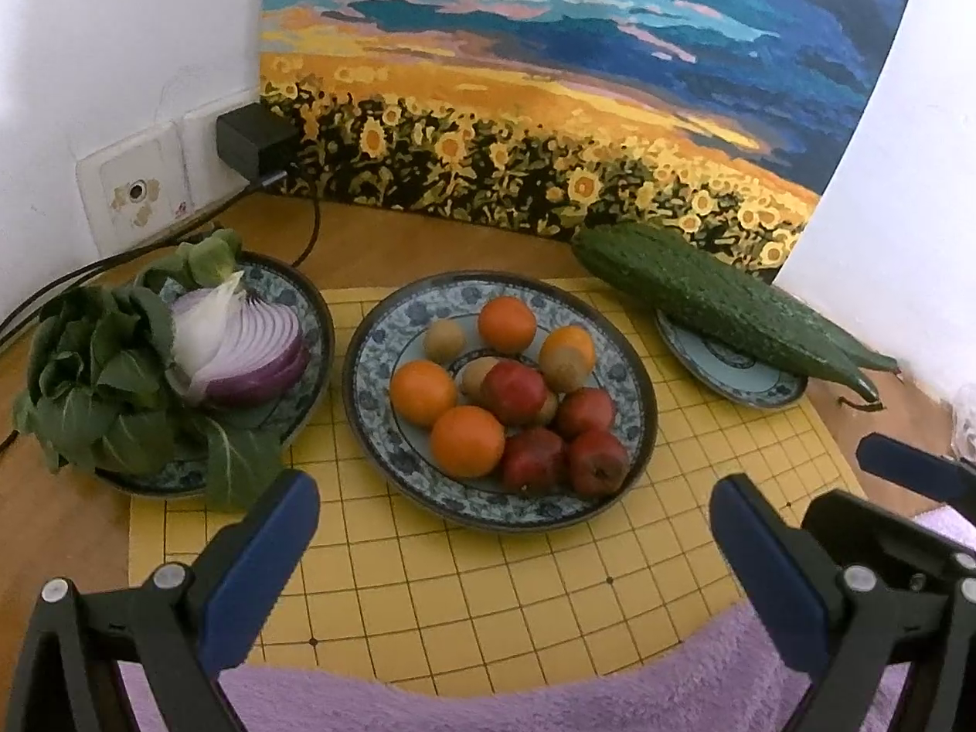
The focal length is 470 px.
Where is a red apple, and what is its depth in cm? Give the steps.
Position in the image: (598, 461)
Opposite edges: (598, 430), (598, 497)
Apparent span = 497 - 430 = 67 px
True span: about 3.3 cm
Distance from the camera = focal length * true span / apparent span = 470 * 3.3 / 67 = 23.1 cm
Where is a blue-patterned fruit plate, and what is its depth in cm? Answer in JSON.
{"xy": [271, 280], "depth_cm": 27.8}
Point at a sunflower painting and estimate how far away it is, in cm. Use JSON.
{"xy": [546, 22], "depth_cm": 27.7}
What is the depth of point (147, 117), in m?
0.240
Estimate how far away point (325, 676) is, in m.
0.146
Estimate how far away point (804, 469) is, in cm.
28.3
